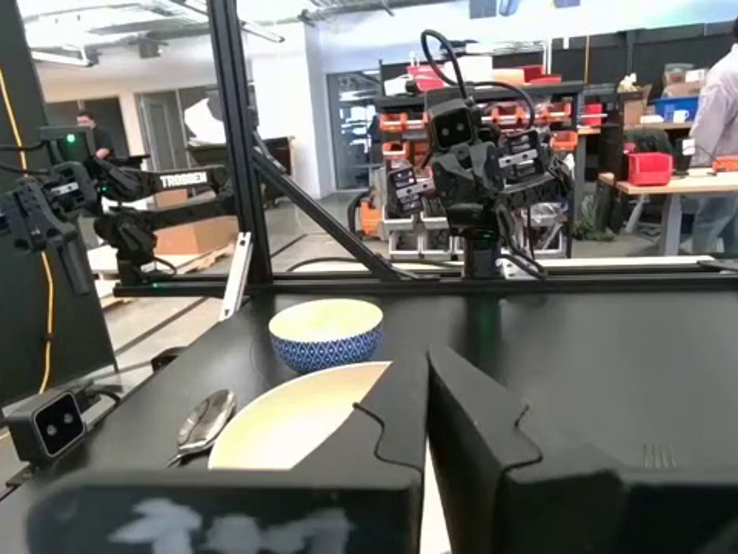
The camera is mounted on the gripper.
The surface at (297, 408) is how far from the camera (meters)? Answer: 0.395 metres
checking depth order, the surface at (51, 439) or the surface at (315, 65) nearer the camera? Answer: The surface at (51, 439)
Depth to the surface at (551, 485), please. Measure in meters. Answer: 0.048 metres
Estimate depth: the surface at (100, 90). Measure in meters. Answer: 4.571 metres
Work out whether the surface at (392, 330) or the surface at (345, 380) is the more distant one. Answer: The surface at (392, 330)
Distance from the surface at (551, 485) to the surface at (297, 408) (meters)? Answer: 0.364 metres
